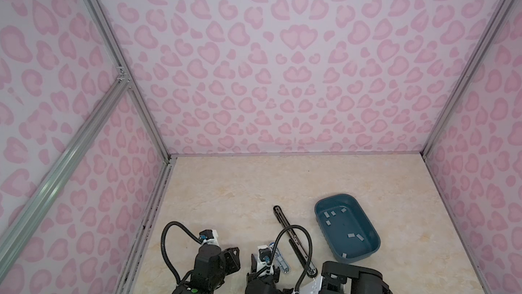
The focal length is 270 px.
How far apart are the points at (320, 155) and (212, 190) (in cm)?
49.6
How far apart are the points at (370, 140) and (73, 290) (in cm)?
117.4
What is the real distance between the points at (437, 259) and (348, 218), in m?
0.321
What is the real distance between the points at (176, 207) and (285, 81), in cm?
63.8
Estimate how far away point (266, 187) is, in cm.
112.4
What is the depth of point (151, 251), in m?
0.950
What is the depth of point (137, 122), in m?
1.058
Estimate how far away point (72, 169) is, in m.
0.692
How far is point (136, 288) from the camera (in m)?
0.871
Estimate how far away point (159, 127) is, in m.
1.156
